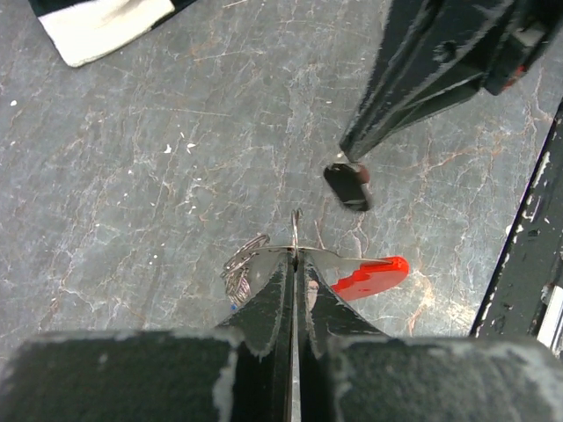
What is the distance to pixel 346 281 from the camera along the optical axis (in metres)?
0.166

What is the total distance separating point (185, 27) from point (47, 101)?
18.4cm

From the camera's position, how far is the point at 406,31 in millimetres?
160

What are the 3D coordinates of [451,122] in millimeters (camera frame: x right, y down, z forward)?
(184, -95, 400)

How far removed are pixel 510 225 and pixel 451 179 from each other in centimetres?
7.1

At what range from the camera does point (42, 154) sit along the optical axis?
42.9cm

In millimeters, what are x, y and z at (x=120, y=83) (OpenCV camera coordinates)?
(-189, -150, 454)

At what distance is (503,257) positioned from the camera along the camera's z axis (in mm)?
348

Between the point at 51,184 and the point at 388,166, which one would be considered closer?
the point at 388,166

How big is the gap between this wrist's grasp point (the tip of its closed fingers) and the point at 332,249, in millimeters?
220

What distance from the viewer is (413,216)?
36.7cm

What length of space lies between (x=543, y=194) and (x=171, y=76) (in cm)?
42.3

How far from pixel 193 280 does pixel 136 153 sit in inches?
6.16

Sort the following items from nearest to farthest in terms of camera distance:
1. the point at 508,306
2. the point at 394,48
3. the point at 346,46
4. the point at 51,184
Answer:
1. the point at 394,48
2. the point at 508,306
3. the point at 51,184
4. the point at 346,46

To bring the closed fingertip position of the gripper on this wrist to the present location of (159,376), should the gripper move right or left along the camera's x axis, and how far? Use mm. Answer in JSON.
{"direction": "left", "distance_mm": 16}

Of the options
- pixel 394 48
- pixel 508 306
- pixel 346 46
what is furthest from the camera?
pixel 346 46

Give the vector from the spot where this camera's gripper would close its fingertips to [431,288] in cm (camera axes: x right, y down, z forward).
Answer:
(13.2, 5.3, 19.3)

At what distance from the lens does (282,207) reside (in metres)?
0.383

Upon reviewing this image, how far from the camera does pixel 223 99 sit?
434mm

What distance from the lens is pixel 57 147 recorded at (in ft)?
1.411

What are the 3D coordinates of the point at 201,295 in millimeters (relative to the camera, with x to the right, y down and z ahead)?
(-75, 79, 359)

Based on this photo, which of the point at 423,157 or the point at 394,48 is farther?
the point at 423,157

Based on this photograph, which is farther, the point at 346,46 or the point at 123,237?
the point at 346,46

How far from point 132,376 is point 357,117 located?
18.3cm

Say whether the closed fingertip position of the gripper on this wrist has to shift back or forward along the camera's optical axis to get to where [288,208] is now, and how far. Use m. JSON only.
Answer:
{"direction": "forward", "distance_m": 0.233}

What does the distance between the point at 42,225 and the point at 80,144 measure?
3.78 inches

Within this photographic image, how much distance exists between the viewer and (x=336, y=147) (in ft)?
1.316
